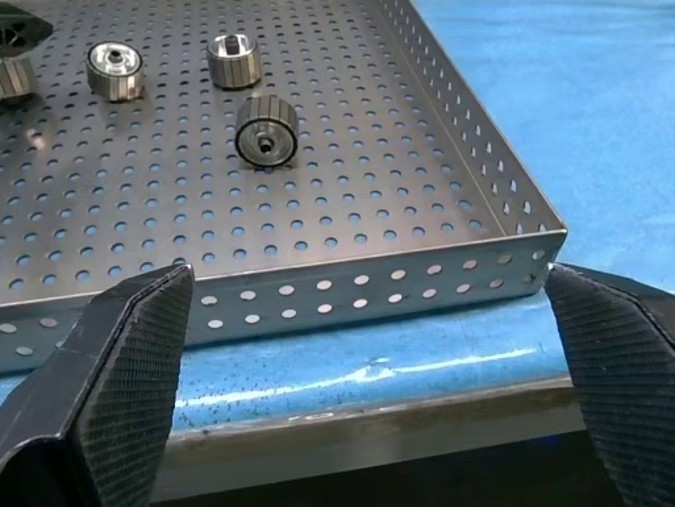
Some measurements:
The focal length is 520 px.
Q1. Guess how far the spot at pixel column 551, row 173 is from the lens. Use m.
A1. 0.297

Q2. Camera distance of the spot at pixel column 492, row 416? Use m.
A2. 0.228

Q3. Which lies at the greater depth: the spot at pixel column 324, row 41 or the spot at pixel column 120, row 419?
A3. spot at pixel column 324, row 41

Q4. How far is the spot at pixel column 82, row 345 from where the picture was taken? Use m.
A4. 0.068

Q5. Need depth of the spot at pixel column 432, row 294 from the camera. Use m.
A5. 0.222

